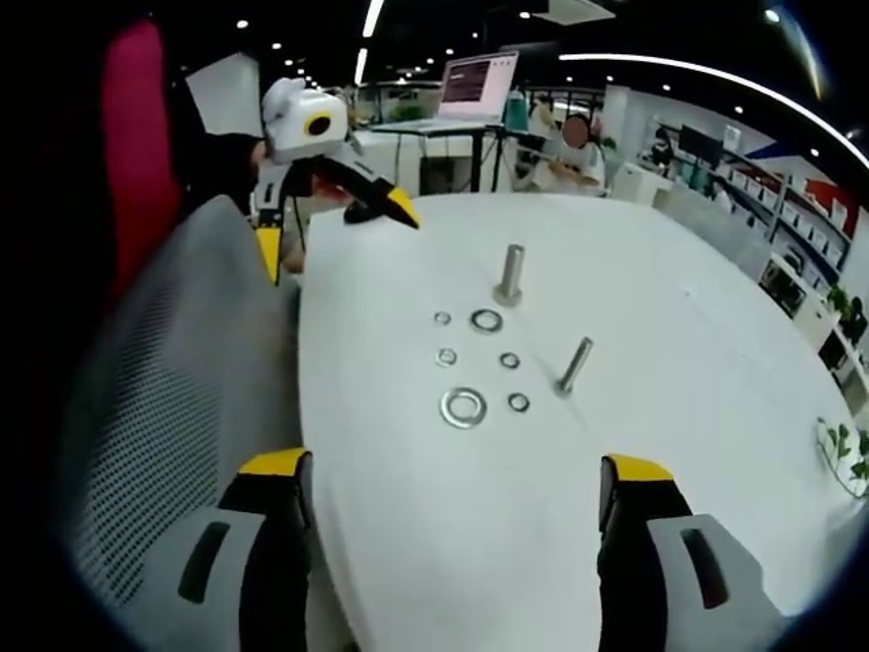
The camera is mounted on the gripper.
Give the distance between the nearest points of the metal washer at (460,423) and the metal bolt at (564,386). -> 2.5 in
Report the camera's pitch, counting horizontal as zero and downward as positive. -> 42°
